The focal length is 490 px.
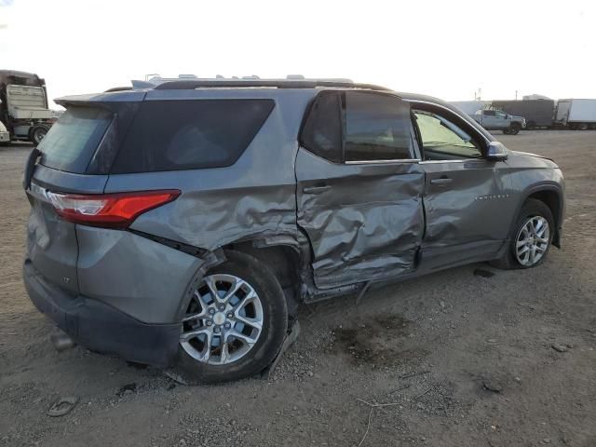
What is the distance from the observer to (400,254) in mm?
3934

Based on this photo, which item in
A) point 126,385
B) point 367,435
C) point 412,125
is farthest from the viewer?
point 412,125

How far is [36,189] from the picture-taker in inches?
122

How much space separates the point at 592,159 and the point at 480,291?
1486 centimetres

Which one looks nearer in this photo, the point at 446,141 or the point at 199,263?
the point at 199,263

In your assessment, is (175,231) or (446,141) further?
(446,141)

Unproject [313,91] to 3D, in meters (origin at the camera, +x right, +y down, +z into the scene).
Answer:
(0.11, -0.93, 3.41)

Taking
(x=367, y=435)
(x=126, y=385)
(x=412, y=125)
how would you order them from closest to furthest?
(x=367, y=435), (x=126, y=385), (x=412, y=125)

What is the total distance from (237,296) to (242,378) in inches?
20.9

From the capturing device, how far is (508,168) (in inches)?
181

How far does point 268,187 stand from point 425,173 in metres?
1.46

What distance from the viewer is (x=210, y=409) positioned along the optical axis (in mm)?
2857

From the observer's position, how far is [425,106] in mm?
4141

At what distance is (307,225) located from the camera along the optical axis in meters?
3.36

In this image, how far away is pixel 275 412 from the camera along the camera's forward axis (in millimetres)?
2840

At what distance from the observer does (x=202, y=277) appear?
9.55 feet

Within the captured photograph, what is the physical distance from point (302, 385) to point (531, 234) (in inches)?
125

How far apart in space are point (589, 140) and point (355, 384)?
31.1 meters

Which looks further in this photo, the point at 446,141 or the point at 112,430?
the point at 446,141

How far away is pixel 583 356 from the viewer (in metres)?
3.42

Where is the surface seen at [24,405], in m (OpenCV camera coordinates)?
(-1.63, 1.09, 2.90)

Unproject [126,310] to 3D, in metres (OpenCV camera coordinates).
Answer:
(-0.97, 0.49, 2.74)

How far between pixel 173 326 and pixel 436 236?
234 cm
